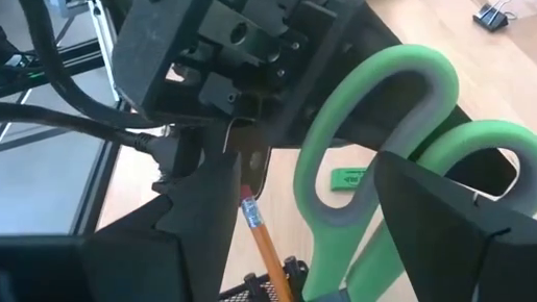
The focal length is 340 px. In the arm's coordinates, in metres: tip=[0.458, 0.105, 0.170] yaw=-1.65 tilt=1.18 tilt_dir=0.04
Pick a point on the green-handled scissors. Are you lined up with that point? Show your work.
Green-handled scissors: at (337, 224)
Where the gripper would land if lowered vertically: (318, 176)
Error right in the image ≈ 0.001 m
Error up in the image ≈ -0.006 m
Image right, in the arm's axes = (cos(yaw), sin(yaw)) = (cos(-1.65), sin(-1.65)) = (-0.079, -0.997)
Image up, in the arm's axes = (-sin(yaw), cos(yaw)) = (0.997, -0.079)
Move = error right · image right + error up · image up = 0.001 · (-0.079, -0.997) + (-0.006) · (0.997, -0.079) = (-0.006, -0.001) m
Goal = tip + move = (0.458, 0.105) + (-0.006, -0.001) = (0.452, 0.104) m
Distance to move = √((-0.006)² + (-0.001)²) = 0.006 m
Lined up (within 0.02 m)? 0.006 < 0.02, so yes
